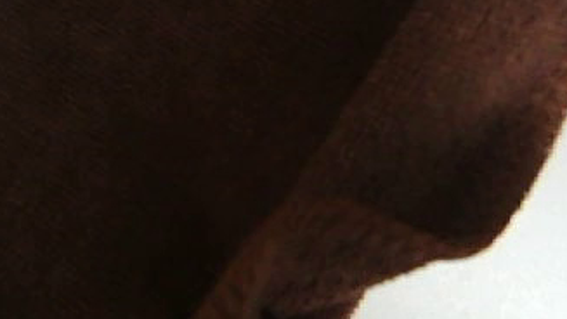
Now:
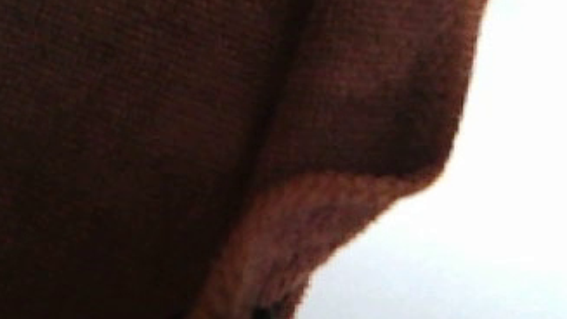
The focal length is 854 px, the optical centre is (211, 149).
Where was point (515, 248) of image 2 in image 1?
out of view
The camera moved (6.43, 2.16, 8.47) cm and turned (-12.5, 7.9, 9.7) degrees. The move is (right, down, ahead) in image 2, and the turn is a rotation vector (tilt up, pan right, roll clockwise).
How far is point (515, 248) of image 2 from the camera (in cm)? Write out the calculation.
Match in image 1: out of view, so can't triangulate
Depth ≈ 18.1 cm
